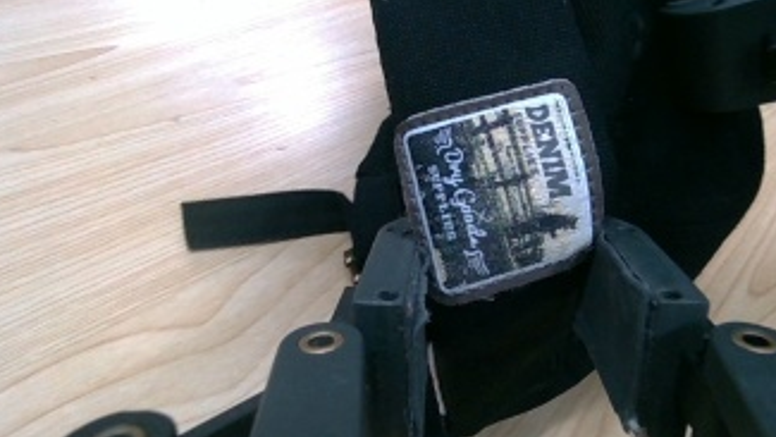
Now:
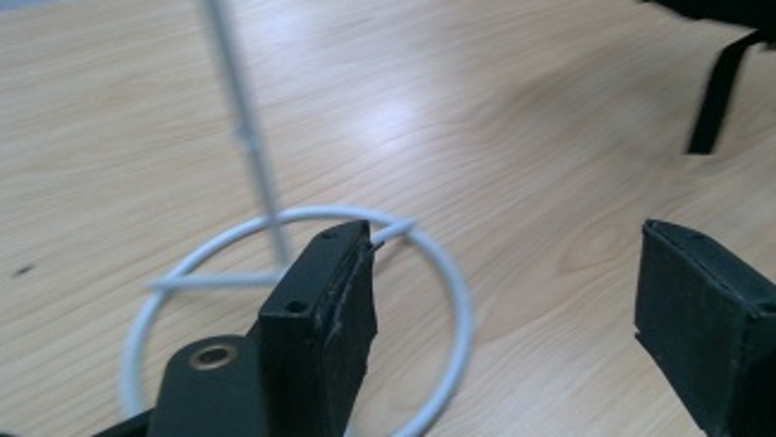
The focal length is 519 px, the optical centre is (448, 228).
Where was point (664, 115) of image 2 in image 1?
hidden
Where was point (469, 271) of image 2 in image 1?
out of view
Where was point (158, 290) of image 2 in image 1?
out of view
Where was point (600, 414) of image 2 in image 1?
out of view
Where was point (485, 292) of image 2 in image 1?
out of view
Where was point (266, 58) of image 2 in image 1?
out of view
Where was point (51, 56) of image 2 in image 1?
out of view
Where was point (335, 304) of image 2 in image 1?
on the gripper
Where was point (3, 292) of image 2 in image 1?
out of view
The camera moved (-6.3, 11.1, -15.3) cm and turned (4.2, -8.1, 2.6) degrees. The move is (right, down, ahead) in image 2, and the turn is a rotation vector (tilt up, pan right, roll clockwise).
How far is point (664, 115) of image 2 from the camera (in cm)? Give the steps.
Same point in image 1: hidden, so can't triangulate
Depth: about 33.1 cm
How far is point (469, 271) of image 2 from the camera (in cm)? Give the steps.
Same point in image 1: out of view, so can't triangulate
Depth: about 23.7 cm
